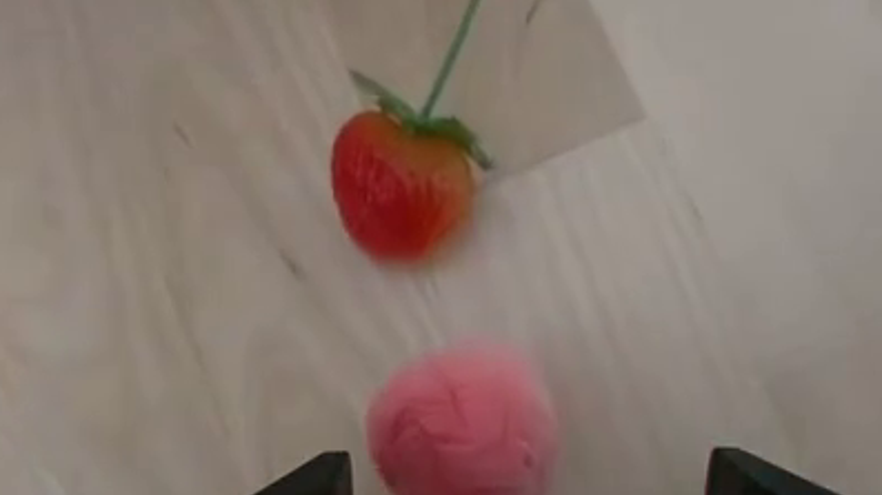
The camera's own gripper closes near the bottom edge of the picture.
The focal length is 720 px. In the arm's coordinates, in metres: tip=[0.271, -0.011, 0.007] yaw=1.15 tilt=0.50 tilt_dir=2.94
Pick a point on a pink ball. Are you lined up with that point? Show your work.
Pink ball: at (460, 431)
Going straight down, the gripper lands at: (527, 478)
Gap right in the image: about -0.010 m
Gap up in the image: about 0.008 m
Image right, in the arm's axes = (cos(yaw), sin(yaw)) = (cos(1.15), sin(1.15)) = (0.408, 0.913)
Image up, in the arm's axes = (-sin(yaw), cos(yaw)) = (-0.913, 0.408)
Move = gap right * image right + gap up * image up = -0.010 * (0.408, 0.913) + 0.008 * (-0.913, 0.408) = (-0.011, -0.006) m
Goal = tip + move = (0.271, -0.011) + (-0.011, -0.006) = (0.260, -0.017) m
Length of the move = sqrt((-0.011)^2 + (-0.006)^2) = 0.013 m
Lined up (within 0.02 m)? 0.013 < 0.02, so yes
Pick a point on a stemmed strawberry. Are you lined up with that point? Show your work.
Stemmed strawberry: at (403, 180)
Going straight down, the gripper lands at: (527, 478)
Gap right in the image: about -0.020 m
Gap up in the image: about 0.048 m
Image right, in the arm's axes = (cos(yaw), sin(yaw)) = (cos(1.15), sin(1.15)) = (0.408, 0.913)
Image up, in the arm's axes = (-sin(yaw), cos(yaw)) = (-0.913, 0.408)
Move = gap right * image right + gap up * image up = -0.020 * (0.408, 0.913) + 0.048 * (-0.913, 0.408) = (-0.052, 0.001) m
Goal = tip + move = (0.271, -0.011) + (-0.052, 0.001) = (0.219, -0.010) m
Length of the move = sqrt((-0.052)^2 + 0.001^2) = 0.052 m
Lined up (within 0.02 m)? 0.052 >= 0.02, so no
